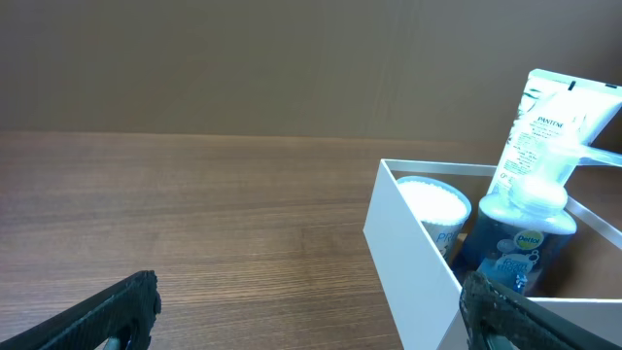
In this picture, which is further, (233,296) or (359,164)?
(359,164)

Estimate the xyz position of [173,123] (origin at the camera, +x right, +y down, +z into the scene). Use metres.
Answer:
(-0.250, -0.094, 0.569)

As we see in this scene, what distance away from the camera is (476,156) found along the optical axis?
649 mm

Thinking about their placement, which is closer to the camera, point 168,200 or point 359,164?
point 168,200

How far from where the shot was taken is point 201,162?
500 millimetres

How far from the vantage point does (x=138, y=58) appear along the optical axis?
506 millimetres

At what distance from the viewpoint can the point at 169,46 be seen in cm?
50.4

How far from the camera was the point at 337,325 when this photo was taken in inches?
11.03

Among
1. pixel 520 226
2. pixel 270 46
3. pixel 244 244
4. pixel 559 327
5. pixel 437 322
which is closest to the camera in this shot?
pixel 559 327

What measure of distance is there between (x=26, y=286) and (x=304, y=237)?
0.871ft

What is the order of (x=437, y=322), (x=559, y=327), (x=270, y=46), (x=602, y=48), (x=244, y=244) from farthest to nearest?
(x=602, y=48)
(x=270, y=46)
(x=244, y=244)
(x=437, y=322)
(x=559, y=327)

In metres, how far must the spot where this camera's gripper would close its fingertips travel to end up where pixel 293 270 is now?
0.243

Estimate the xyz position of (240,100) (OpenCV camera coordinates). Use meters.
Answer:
(-0.129, -0.136, 0.570)

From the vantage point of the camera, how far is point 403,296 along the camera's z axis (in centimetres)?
27.1

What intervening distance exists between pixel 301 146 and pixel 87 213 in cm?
34.9

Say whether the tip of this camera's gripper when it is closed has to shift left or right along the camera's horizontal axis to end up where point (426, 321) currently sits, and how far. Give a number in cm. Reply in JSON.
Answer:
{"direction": "right", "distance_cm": 8.6}

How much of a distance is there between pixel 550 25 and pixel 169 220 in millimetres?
749

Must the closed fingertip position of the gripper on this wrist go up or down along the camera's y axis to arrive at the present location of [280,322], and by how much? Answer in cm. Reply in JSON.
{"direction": "down", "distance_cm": 9.5}

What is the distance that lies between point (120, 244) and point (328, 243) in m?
0.226

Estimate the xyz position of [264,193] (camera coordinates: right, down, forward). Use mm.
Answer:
(-66, 25, 447)

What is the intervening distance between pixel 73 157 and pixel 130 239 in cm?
23.3

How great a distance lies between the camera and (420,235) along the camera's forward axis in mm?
250

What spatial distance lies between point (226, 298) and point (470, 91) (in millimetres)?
608

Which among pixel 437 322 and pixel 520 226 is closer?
pixel 437 322

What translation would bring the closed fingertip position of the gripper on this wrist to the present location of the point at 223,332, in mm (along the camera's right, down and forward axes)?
(-73, 96, 166)

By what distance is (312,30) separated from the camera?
1.737 feet

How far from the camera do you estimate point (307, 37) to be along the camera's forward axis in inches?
21.01
